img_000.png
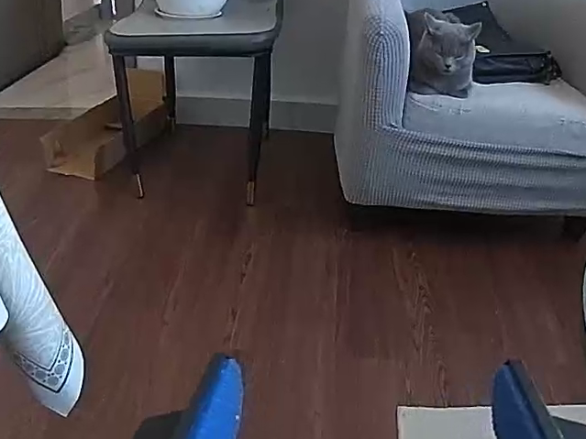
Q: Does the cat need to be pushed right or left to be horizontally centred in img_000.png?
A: left
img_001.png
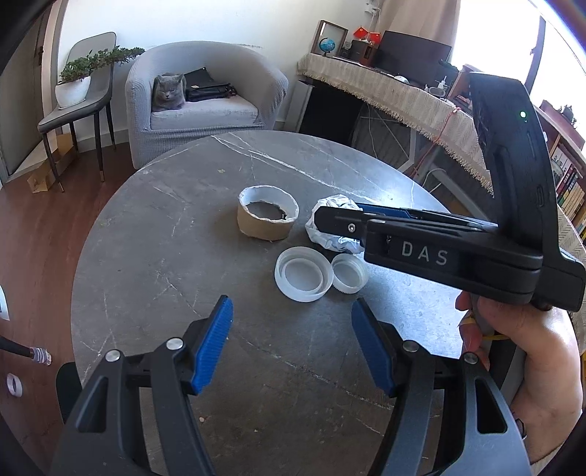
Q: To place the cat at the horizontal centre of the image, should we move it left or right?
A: right
